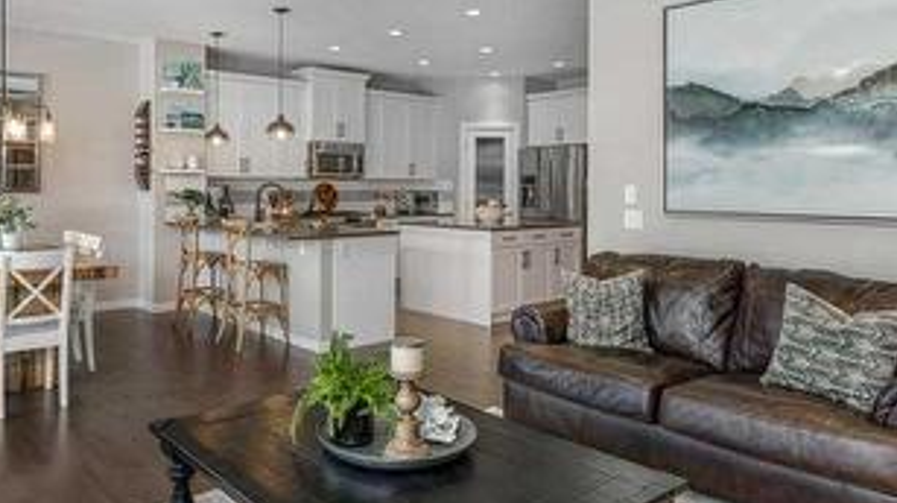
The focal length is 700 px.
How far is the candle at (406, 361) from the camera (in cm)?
194.7
